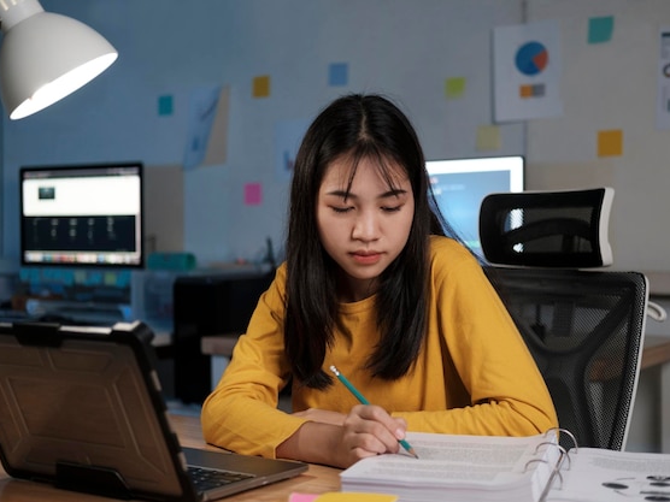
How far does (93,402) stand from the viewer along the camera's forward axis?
89cm

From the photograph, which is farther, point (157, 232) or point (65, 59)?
point (157, 232)

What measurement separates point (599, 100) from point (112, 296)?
1.86 metres

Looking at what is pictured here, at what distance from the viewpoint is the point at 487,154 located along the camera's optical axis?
2.89m

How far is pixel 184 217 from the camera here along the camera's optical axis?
355 centimetres

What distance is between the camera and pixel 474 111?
291 centimetres

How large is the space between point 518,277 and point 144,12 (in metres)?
2.47

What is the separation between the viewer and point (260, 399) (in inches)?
53.9

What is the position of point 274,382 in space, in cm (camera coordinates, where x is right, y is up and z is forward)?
(-9, -19, 141)

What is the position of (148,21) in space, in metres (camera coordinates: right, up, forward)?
(-0.70, 0.86, 3.64)

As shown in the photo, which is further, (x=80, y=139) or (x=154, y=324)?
(x=80, y=139)

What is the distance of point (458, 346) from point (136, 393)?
1.89 ft

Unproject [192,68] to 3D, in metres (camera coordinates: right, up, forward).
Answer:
(-0.52, 0.66, 3.52)

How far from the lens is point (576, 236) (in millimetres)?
1593

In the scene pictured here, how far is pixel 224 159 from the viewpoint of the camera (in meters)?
3.44

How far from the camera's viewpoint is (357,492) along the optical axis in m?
0.89

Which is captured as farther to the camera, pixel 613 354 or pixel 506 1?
pixel 506 1

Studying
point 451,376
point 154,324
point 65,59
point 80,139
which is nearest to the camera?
point 65,59

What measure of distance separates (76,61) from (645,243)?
6.46 ft

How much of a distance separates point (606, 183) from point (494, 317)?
1544 millimetres

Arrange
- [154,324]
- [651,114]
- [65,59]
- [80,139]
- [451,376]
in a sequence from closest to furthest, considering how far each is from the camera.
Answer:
[65,59]
[451,376]
[651,114]
[154,324]
[80,139]

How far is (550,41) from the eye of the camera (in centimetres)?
278

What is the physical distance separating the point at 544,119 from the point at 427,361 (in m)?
1.59
